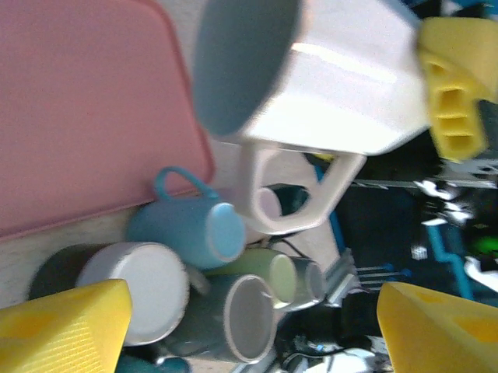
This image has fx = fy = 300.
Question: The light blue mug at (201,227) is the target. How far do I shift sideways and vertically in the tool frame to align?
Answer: Shift 4.6 cm to the left and 8.0 cm down.

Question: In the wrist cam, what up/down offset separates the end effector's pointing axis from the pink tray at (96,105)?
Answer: 0.4 cm up relative to the gripper axis.

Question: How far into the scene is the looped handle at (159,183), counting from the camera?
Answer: Roughly 33.5 cm.

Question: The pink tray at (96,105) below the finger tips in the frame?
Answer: No.

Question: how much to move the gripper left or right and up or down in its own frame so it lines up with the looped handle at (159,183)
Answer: In the tool frame, pointing the fingers straight at the looped handle at (159,183) calls for a shift of 10.4 cm to the left and 7.6 cm down.

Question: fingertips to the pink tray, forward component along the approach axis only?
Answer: Roughly 25.2 cm ahead of the tips.

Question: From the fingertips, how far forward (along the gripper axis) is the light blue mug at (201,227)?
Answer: Around 15.2 cm to go.

